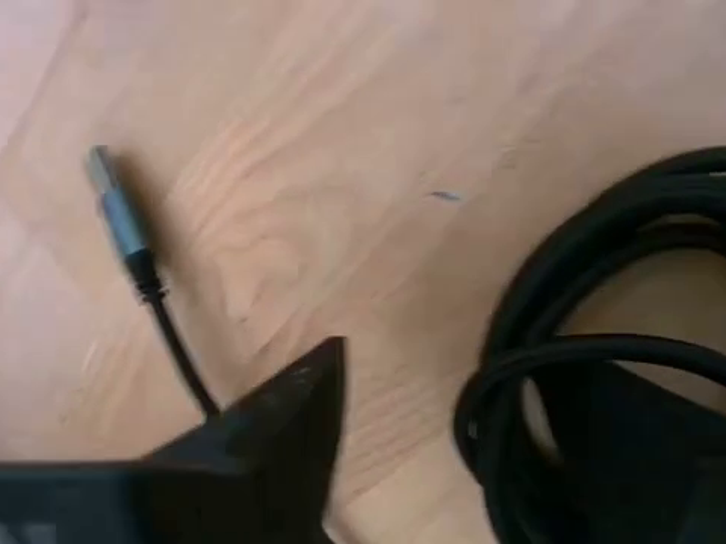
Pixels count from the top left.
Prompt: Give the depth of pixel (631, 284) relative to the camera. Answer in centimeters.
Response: 9.5 cm

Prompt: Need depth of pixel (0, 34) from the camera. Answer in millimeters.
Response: 138 mm

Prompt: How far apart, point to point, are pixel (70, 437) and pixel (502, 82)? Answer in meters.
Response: 0.169 m

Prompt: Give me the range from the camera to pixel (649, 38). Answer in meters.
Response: 0.087 m

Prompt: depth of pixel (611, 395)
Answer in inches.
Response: 2.9 in

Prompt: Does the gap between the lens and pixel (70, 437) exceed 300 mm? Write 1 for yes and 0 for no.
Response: 0

